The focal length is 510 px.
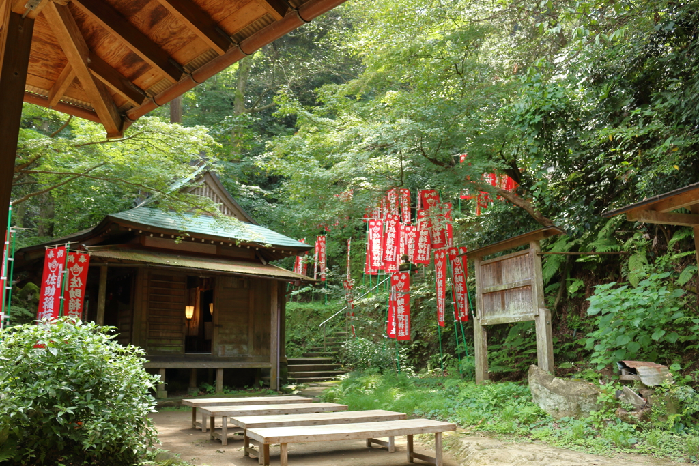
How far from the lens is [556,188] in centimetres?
1024

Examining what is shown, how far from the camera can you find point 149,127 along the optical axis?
10.3 m

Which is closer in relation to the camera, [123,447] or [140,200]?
[123,447]

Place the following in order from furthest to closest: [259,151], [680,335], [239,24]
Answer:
[259,151], [680,335], [239,24]

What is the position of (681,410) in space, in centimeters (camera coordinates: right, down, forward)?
(390, 208, 602)

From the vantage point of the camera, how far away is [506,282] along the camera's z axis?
29.2 ft

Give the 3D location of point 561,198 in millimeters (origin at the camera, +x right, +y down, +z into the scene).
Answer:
(4150, -682, 10047)

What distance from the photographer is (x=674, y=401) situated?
603 centimetres

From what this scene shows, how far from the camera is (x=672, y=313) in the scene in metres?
7.20

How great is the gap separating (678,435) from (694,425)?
0.96 ft

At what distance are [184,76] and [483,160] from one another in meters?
7.70

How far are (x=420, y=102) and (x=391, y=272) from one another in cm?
404

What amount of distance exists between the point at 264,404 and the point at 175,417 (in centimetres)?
277

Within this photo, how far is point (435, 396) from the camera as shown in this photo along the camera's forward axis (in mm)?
9086

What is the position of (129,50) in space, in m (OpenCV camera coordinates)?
(-1.55, -1.29, 3.61)

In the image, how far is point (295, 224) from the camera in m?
19.5

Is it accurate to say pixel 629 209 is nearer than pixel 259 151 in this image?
Yes

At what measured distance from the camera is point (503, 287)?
8.91 meters

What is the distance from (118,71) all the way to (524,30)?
12685 mm

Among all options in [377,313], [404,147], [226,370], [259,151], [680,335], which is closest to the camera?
[680,335]

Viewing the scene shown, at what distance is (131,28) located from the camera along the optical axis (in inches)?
134

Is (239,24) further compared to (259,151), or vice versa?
(259,151)

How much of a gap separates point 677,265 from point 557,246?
218cm
